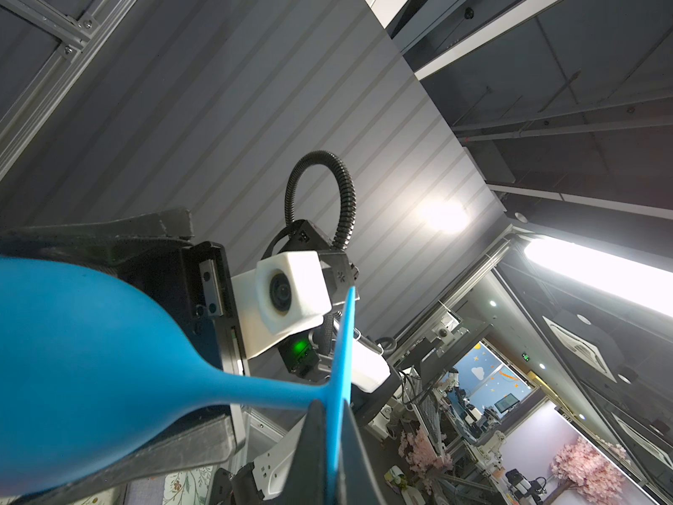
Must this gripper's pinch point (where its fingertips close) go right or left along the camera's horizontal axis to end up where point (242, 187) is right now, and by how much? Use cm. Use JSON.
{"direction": "left", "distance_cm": 22.6}

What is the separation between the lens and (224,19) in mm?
586

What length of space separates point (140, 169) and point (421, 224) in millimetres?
712

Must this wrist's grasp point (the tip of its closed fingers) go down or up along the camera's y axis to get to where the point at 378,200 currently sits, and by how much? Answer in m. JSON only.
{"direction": "up", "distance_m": 0.180}

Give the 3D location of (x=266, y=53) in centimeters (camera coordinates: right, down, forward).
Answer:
(-15.6, -40.8, 61.7)

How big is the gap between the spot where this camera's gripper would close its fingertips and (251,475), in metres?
0.567

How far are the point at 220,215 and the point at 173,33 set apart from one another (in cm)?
36.3

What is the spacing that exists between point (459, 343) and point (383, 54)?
72.3 cm

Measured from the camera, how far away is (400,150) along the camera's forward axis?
732mm

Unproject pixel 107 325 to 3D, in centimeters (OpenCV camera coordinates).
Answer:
(-7.7, 2.3, 9.2)

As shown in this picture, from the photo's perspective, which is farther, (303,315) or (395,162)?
(395,162)

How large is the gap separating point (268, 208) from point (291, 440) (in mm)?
474

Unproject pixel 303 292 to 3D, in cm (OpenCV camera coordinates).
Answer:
(-1.6, 1.8, 13.9)

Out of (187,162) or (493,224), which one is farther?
(493,224)

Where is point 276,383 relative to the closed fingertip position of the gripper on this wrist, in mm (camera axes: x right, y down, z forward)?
(-18, -7, 8)

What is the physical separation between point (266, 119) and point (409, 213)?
16.97 inches

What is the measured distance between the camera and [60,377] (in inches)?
3.15

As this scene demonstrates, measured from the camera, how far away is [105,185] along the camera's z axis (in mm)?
624

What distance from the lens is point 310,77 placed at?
25.42 inches

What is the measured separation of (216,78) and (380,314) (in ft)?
2.328

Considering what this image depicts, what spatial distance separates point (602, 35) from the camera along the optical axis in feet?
7.076

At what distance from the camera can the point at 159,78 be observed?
59.1 cm

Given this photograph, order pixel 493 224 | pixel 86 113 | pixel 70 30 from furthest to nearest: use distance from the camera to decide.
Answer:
1. pixel 493 224
2. pixel 86 113
3. pixel 70 30

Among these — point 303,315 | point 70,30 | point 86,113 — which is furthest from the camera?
point 86,113

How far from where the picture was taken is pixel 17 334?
0.079 meters

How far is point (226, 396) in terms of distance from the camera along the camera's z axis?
9.7 cm

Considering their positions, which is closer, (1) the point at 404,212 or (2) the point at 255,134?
(2) the point at 255,134
